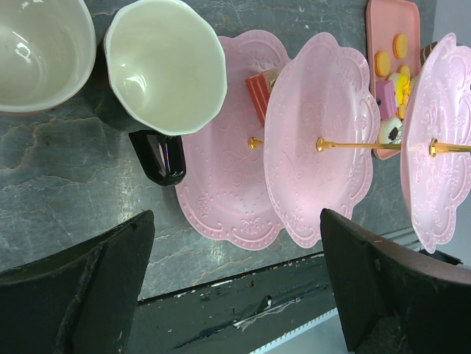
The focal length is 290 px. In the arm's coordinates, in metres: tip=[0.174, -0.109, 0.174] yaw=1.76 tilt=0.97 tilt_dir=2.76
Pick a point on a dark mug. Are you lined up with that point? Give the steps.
Dark mug: pixel (165, 67)
Where the gripper would land, going straight down: (128, 185)
Gap right in the image ≈ 0.013 m
Gap up in the image ≈ 0.099 m
Image right, in the arm's axes = (cos(yaw), sin(yaw)) = (cos(1.76), sin(1.76)) = (-0.188, 0.982)
Image up, in the arm's axes = (-sin(yaw), cos(yaw)) = (-0.982, -0.188)
Move = gap right · image right + gap up · image up = 0.013 · (-0.188, 0.982) + 0.099 · (-0.982, -0.188) = (-0.100, -0.006) m
Target = tip + move = (0.174, -0.109) + (-0.100, -0.006) = (0.074, -0.115) m
Length of the move = √((-0.100)² + (-0.006)²) = 0.100 m
Lined up (within 0.02 m)? 0.100 ≥ 0.02, so no
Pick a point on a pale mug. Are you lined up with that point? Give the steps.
Pale mug: pixel (40, 51)
Where the gripper would land, going straight down: (128, 185)
Gap right in the image ≈ -0.067 m
Gap up in the image ≈ 0.109 m
Image right, in the arm's axes = (cos(yaw), sin(yaw)) = (cos(1.76), sin(1.76)) = (-0.188, 0.982)
Image up, in the arm's axes = (-sin(yaw), cos(yaw)) = (-0.982, -0.188)
Move = gap right · image right + gap up · image up = -0.067 · (-0.188, 0.982) + 0.109 · (-0.982, -0.188) = (-0.094, -0.086) m
Target = tip + move = (0.174, -0.109) + (-0.094, -0.086) = (0.080, -0.195) m
Length of the move = √((-0.094)² + (-0.086)²) = 0.127 m
Lined up (within 0.02 m)? 0.127 ≥ 0.02, so no
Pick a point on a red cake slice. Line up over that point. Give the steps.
Red cake slice: pixel (259, 94)
Where the gripper would land, going straight down: (128, 185)
Gap right in the image ≈ 0.146 m
Gap up in the image ≈ 0.098 m
Image right, in the arm's axes = (cos(yaw), sin(yaw)) = (cos(1.76), sin(1.76)) = (-0.188, 0.982)
Image up, in the arm's axes = (-sin(yaw), cos(yaw)) = (-0.982, -0.188)
Move = gap right · image right + gap up · image up = 0.146 · (-0.188, 0.982) + 0.098 · (-0.982, -0.188) = (-0.124, 0.125) m
Target = tip + move = (0.174, -0.109) + (-0.124, 0.125) = (0.050, 0.016) m
Length of the move = √((-0.124)² + 0.125²) = 0.176 m
Already lined up (within 0.02 m)? 0.176 ≥ 0.02, so no
